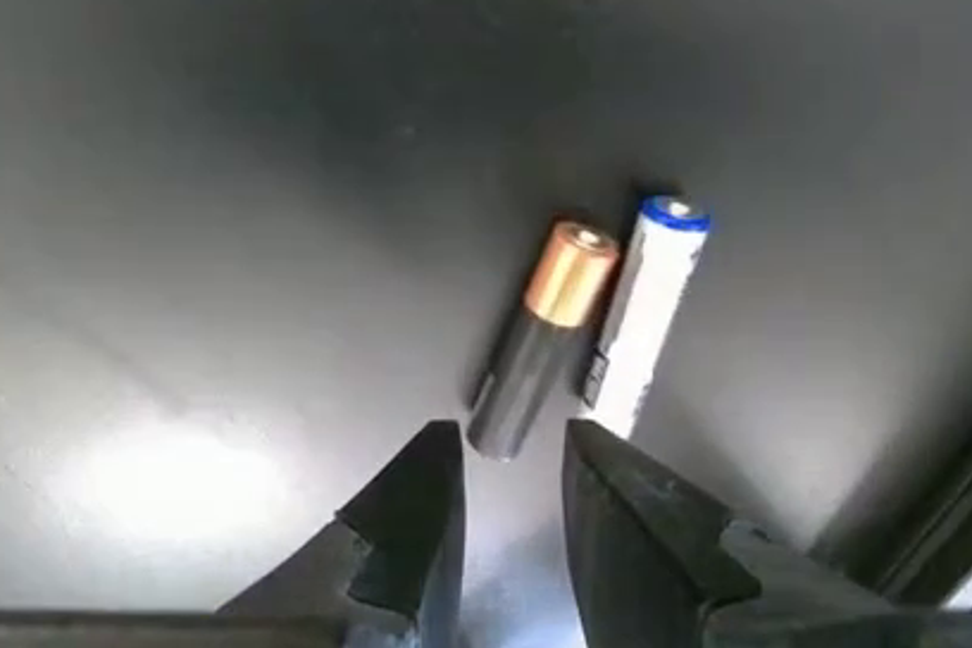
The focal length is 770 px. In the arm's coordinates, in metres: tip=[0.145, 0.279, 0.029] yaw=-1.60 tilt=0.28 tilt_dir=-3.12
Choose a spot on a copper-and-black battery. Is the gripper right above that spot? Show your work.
Copper-and-black battery: at (580, 256)
Spot straight below the gripper: (493, 365)
Gap right in the picture ≈ 0.011 m
Gap up in the picture ≈ 0.022 m
Picture right, in the arm's axes = (cos(yaw), sin(yaw)) = (cos(-1.60), sin(-1.60)) = (-0.029, -1.000)
Picture up, in the arm's axes = (-sin(yaw), cos(yaw)) = (1.000, -0.029)
Move = gap right × picture right + gap up × picture up = 0.011 × (-0.029, -1.000) + 0.022 × (1.000, -0.029) = (0.022, -0.012) m
New position = tip + move = (0.145, 0.279) + (0.022, -0.012) = (0.167, 0.267) m
Distance to move = √(0.022² + (-0.012)²) = 0.025 m
Lined up (within 0.02 m)? 0.025 ≥ 0.02, so no
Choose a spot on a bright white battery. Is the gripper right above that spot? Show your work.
Bright white battery: at (670, 234)
Spot straight below the gripper: (493, 365)
Gap right in the picture ≈ 0.023 m
Gap up in the picture ≈ 0.026 m
Picture right, in the arm's axes = (cos(yaw), sin(yaw)) = (cos(-1.60), sin(-1.60)) = (-0.029, -1.000)
Picture up, in the arm's axes = (-sin(yaw), cos(yaw)) = (1.000, -0.029)
Move = gap right × picture right + gap up × picture up = 0.023 × (-0.029, -1.000) + 0.026 × (1.000, -0.029) = (0.025, -0.024) m
New position = tip + move = (0.145, 0.279) + (0.025, -0.024) = (0.170, 0.255) m
Distance to move = √(0.025² + (-0.024)²) = 0.035 m
Lined up (within 0.02 m)? 0.035 ≥ 0.02, so no
